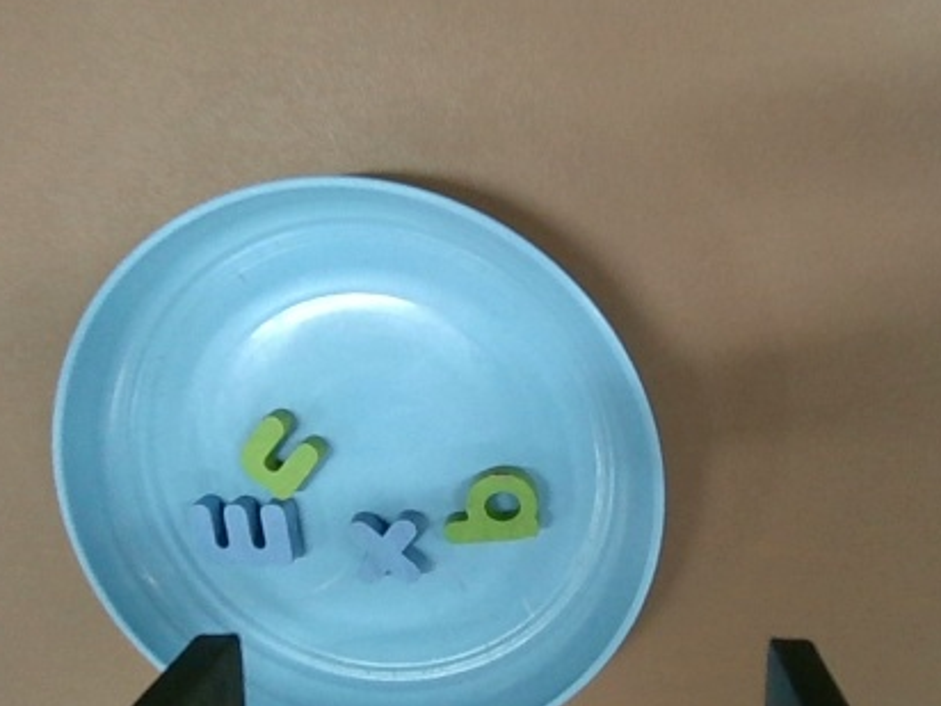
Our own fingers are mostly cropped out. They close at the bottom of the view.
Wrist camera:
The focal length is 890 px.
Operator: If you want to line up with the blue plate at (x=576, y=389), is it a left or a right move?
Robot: Right!
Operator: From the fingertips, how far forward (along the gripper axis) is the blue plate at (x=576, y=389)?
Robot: 125 mm more.
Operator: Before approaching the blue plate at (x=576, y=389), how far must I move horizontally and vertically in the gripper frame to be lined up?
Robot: Shift 15 mm to the right and 40 mm up.
